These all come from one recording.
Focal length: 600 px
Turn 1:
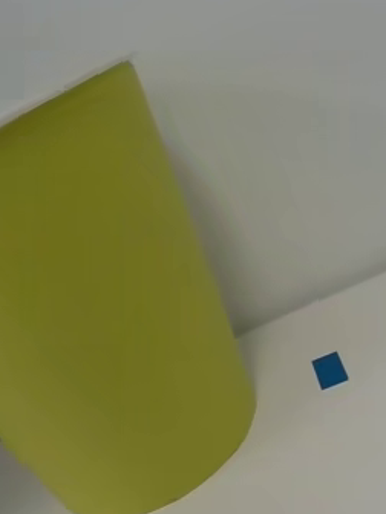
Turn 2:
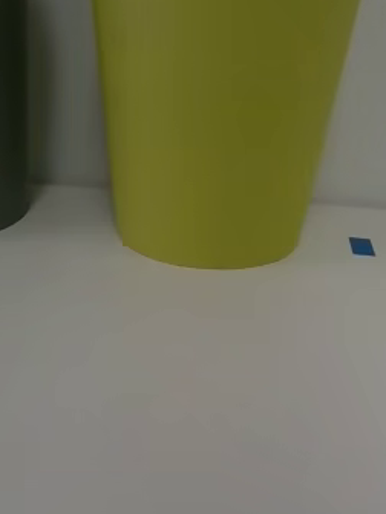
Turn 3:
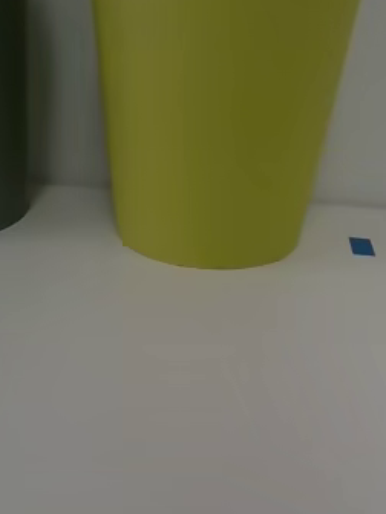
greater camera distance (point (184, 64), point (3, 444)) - point (184, 64)
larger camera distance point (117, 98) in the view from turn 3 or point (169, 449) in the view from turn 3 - point (117, 98) in the view from turn 3
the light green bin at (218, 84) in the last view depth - 0.397 m
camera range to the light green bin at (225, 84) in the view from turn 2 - 0.396 m
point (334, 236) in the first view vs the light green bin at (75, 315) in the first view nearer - the light green bin at (75, 315) in the first view
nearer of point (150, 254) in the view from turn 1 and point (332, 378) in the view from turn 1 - point (150, 254) in the view from turn 1
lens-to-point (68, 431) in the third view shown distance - 0.285 m
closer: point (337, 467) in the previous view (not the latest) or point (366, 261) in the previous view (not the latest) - point (337, 467) in the previous view (not the latest)
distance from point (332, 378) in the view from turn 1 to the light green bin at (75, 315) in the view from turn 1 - 0.186 m
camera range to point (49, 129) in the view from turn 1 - 0.263 m
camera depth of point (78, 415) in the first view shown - 0.314 m
